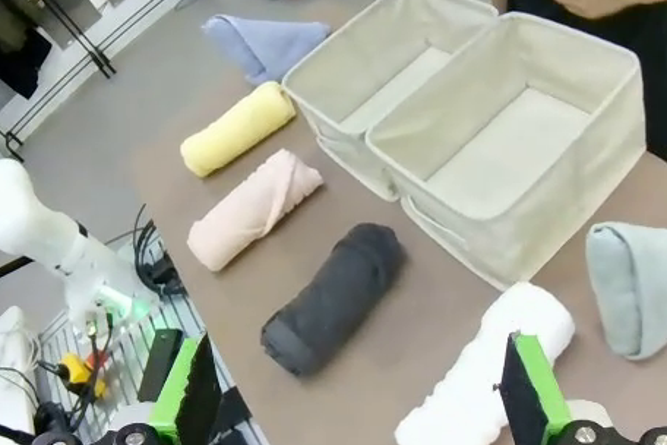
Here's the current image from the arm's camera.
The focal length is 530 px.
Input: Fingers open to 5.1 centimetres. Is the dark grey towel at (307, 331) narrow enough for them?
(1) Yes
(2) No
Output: (2)
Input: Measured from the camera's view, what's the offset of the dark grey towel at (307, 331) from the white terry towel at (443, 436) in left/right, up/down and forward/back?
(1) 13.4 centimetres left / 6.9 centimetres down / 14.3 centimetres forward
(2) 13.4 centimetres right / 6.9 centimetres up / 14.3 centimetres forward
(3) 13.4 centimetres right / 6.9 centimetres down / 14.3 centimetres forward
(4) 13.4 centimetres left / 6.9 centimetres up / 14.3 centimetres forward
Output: (4)
